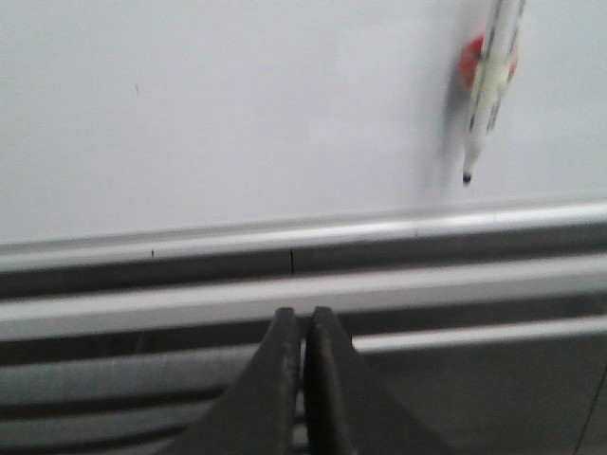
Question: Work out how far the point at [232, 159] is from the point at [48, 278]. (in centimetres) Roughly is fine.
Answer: 15 cm or so.

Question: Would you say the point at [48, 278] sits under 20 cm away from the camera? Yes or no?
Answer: No

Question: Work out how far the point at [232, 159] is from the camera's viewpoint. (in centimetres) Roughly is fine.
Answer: 27 cm from the camera.

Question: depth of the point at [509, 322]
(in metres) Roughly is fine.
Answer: Maybe 0.36 m.

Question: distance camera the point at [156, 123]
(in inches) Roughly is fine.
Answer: Looks like 10 in.

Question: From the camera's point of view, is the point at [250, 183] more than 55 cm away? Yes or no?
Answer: No

